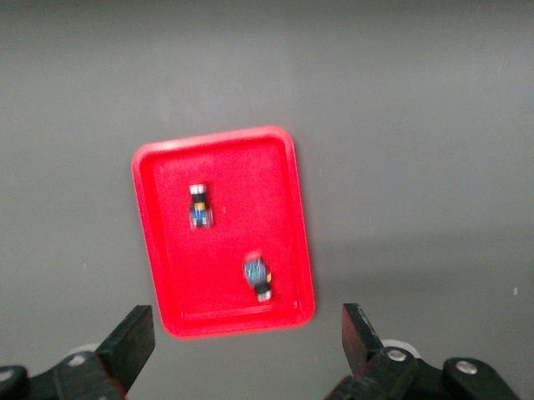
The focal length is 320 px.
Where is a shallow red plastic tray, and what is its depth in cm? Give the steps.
Location: (245, 167)
Opposite edges: (209, 135), (237, 331)
Size in the image = √((237 - 209)² + (331 - 135)²) = 198 px
Actual size ≈ 33.4 cm
Distance = focal length · actual size / size in the image = 320 · 33.4 / 198 = 54.0 cm
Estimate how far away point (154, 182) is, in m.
0.550
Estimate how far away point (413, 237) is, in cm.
54.8
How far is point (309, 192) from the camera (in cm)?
54.5
